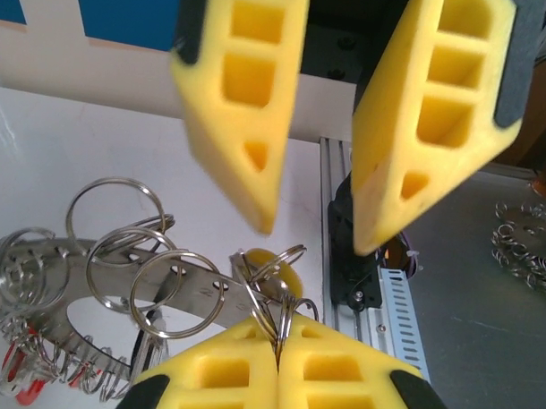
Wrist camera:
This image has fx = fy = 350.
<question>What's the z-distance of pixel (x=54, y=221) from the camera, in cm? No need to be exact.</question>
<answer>Maybe 51 centimetres.</answer>
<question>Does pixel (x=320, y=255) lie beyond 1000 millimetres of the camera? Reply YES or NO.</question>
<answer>NO</answer>
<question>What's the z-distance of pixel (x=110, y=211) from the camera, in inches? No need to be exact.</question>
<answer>Roughly 21 inches.</answer>
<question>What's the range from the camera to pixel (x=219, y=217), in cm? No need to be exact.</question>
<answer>Maybe 56 centimetres.</answer>
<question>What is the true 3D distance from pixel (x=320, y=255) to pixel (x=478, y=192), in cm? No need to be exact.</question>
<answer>I get 41 centimetres.</answer>
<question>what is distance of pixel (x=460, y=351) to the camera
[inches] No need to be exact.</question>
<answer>About 18 inches from the camera.</answer>
